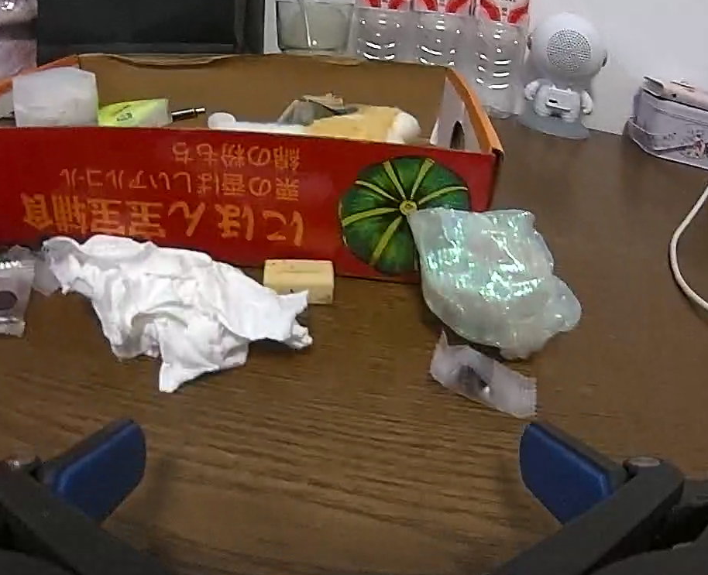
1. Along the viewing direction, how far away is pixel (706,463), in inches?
I'd estimate 7.5 inches.
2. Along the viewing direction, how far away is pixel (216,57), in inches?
I'd estimate 17.5 inches.
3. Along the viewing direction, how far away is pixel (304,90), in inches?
I'd estimate 17.9 inches.
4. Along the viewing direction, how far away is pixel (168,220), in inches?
I'd estimate 10.7 inches.
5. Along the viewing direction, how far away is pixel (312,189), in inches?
I'd estimate 10.2 inches.
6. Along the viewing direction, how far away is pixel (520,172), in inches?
I'd estimate 18.0 inches.
